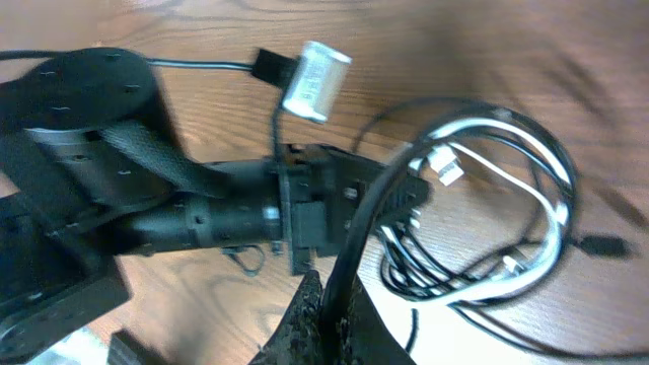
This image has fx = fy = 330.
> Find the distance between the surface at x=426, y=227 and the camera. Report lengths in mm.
approx. 332 mm
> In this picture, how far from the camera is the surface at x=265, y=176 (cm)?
approx. 20.0 cm
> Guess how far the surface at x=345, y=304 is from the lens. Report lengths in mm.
approx. 72 mm
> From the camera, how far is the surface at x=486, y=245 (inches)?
approx. 11.8 in
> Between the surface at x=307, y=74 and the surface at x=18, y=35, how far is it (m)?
approx. 0.883 m
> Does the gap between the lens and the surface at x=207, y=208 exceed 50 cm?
no
